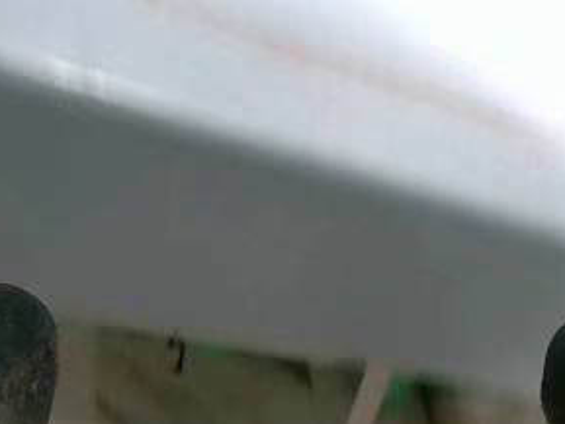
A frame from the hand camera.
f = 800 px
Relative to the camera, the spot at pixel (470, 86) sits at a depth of 164 mm.
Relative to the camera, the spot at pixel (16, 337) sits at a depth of 84 mm.
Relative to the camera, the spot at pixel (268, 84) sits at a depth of 128 mm.
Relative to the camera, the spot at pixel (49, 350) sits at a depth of 94 mm.
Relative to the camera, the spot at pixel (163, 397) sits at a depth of 952 mm.
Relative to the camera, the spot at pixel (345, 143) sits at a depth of 125 mm.
